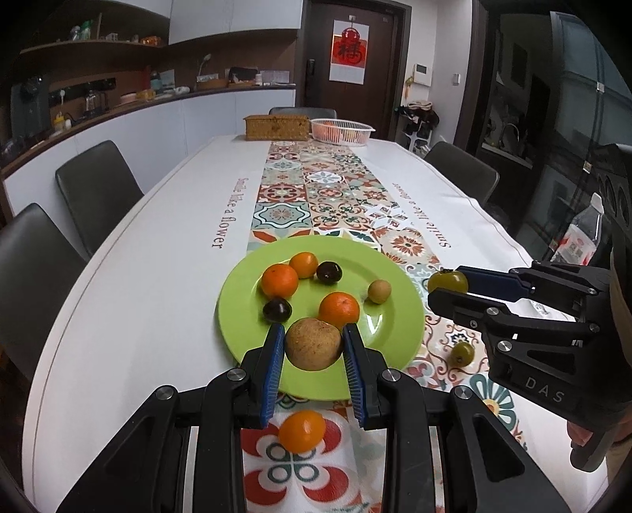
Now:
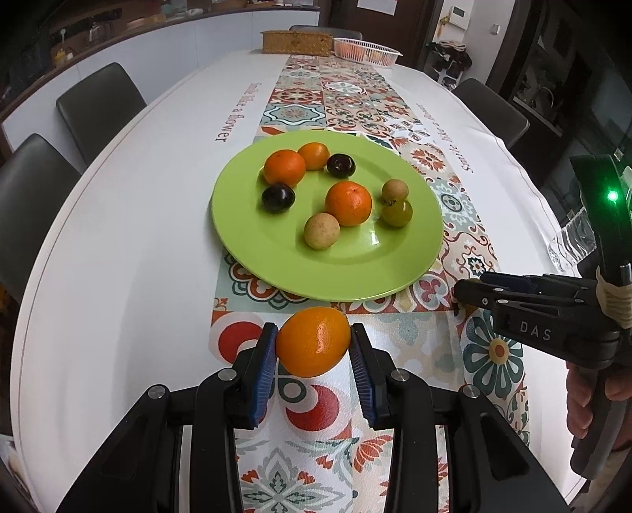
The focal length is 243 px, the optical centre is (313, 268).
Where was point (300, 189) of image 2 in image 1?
[295, 300]
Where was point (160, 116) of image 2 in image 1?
[157, 212]
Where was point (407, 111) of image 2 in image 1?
[384, 194]
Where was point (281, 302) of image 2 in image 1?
[289, 403]
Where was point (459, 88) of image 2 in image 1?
[431, 154]
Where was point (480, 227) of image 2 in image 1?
hidden
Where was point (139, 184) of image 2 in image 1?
[145, 288]
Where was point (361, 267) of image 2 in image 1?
hidden
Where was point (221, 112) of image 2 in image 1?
[214, 213]
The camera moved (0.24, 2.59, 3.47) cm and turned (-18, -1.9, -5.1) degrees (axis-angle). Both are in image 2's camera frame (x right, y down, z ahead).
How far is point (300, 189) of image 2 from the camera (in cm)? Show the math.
In image 1: (295, 300)
Lens distortion: small
Corrected for the turn = (295, 300) rotated by (18, 1.9, 5.1) degrees = (304, 222)
Shift in y = 222 − 189 = 33 px
Pixels from centre = 222 − 268 = -46 px
Depth = (focal length × move down − pixels from centre × move ahead) ÷ shift = (243 × 2.59 − (-46) × 3.47) ÷ 33 = (629.37 − (-159.62)) ÷ 33 = 788.99 ÷ 33 = 23.9 cm
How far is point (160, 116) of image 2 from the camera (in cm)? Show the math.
In image 1: (157, 212)
Lens distortion: too large to triangulate
Depth by eye ≈ 32.9 cm
